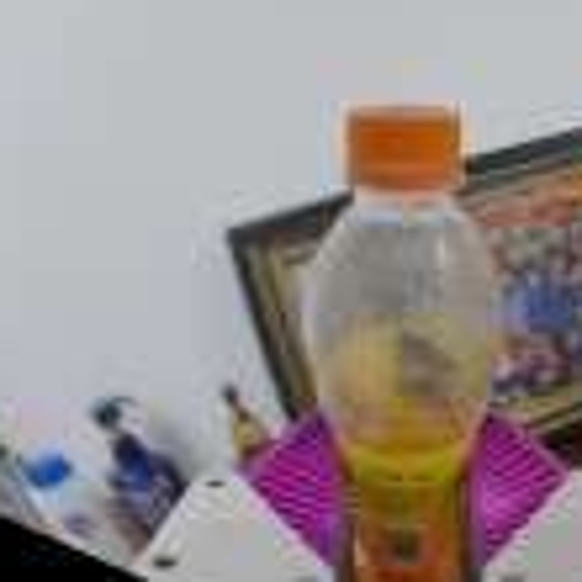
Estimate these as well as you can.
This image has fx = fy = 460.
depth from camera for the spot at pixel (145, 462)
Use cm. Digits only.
41.4
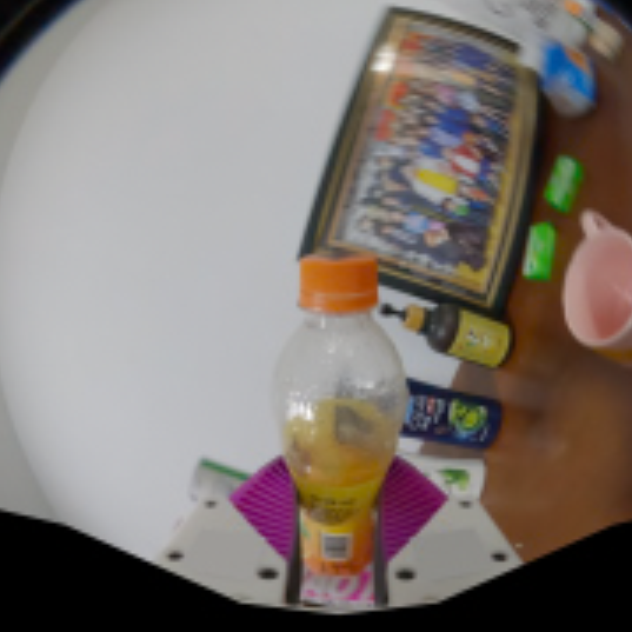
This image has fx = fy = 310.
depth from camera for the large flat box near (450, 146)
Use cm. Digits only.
42.1
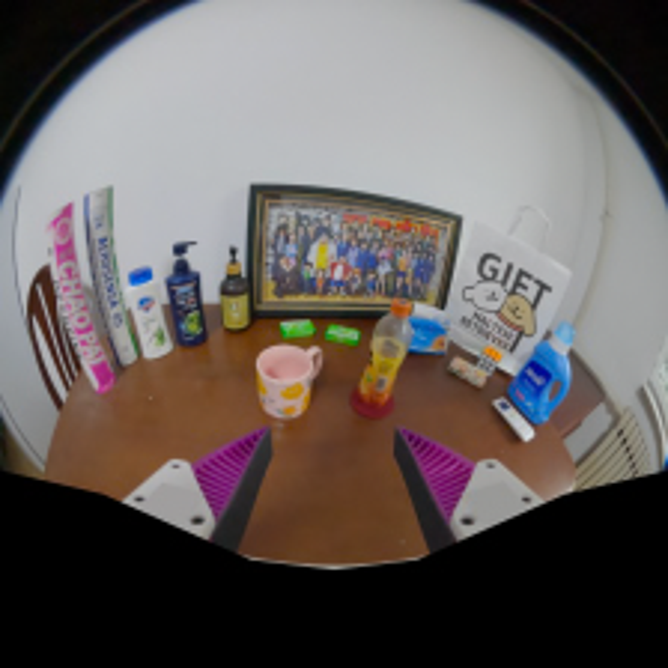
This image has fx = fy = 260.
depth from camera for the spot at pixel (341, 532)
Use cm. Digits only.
27.8
